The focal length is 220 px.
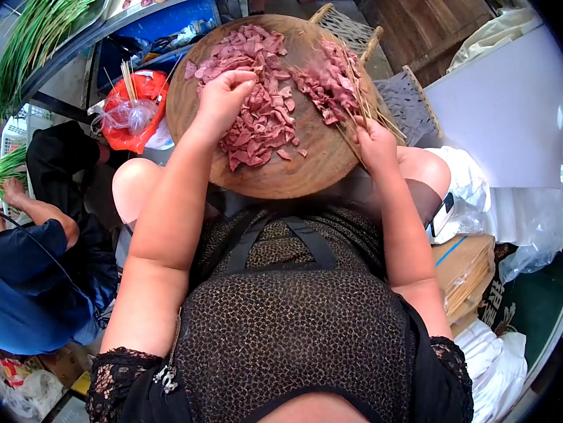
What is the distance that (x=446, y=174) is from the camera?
0.370 m

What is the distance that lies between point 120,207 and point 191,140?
0.162 meters

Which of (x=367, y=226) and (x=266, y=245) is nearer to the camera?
(x=266, y=245)

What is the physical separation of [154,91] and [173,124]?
0.230 meters

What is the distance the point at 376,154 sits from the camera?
1.030ft

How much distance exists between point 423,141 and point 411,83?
0.200 m

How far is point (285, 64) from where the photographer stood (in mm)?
396

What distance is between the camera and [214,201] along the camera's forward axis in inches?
30.54

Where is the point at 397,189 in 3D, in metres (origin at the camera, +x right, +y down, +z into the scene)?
(0.181, -0.032, 0.301)

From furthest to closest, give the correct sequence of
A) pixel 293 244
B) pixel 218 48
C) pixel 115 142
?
pixel 115 142 > pixel 218 48 > pixel 293 244

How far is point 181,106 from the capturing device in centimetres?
38.5

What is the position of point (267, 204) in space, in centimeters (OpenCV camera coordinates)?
(-3.2, -1.6, 48.7)

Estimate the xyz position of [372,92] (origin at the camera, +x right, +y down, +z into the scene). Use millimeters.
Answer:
(215, -270, 412)

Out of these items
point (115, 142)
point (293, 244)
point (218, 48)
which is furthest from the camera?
point (115, 142)

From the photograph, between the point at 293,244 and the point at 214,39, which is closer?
the point at 293,244

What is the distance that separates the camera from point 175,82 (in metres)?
0.379

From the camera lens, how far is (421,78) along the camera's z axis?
62.0 centimetres

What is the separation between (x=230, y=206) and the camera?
0.764 metres

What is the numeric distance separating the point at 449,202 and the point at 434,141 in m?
0.215

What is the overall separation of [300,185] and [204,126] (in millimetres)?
225

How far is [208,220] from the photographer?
36.2 cm

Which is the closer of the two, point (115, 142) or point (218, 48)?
point (218, 48)

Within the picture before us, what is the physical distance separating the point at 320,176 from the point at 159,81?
0.518m
